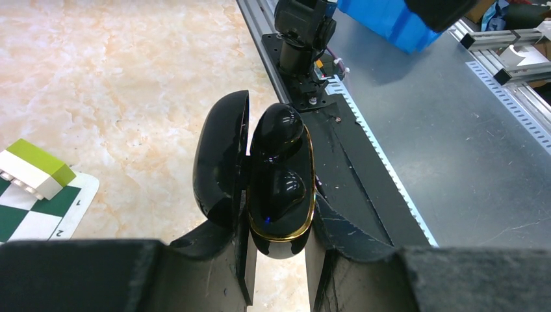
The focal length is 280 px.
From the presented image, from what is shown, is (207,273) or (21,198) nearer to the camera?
(207,273)

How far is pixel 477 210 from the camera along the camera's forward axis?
0.43 metres

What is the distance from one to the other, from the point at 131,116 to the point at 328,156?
0.976ft

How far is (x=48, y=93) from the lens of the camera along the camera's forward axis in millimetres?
402

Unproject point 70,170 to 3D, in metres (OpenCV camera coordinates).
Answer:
(-0.249, 0.017, 0.330)

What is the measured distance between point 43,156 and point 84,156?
4.7 centimetres

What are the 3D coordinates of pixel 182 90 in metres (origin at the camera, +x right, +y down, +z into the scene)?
(-0.158, -0.106, 0.452)

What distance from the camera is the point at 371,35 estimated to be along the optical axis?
2.089ft

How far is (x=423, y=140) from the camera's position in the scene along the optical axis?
48.6cm

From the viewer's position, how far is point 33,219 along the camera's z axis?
1.014ft

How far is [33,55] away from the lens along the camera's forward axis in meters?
0.43

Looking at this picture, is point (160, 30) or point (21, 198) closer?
point (21, 198)

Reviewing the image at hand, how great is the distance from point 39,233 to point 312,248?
0.35 metres

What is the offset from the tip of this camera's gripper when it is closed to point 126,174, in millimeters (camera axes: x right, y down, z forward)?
(-197, 4, 209)

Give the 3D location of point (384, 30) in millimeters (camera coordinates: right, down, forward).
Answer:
(232, -278, 620)

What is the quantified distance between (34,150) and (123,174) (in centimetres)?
9.5

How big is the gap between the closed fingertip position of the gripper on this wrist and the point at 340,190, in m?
0.27

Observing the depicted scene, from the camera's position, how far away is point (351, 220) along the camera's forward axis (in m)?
0.38

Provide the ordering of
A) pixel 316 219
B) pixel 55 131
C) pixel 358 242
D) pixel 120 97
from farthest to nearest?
pixel 120 97 → pixel 55 131 → pixel 316 219 → pixel 358 242

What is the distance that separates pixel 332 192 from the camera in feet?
1.31

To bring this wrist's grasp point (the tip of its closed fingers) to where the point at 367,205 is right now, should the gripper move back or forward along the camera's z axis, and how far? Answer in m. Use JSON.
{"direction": "forward", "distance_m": 0.248}

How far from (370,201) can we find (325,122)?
146 millimetres

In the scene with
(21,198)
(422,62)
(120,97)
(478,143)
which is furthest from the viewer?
(422,62)

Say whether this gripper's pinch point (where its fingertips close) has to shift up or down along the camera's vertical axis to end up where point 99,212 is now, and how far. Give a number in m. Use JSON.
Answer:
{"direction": "down", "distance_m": 0.047}

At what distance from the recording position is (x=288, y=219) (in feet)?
0.29

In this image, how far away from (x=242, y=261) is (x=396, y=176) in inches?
15.62

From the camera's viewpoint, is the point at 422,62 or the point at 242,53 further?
the point at 422,62
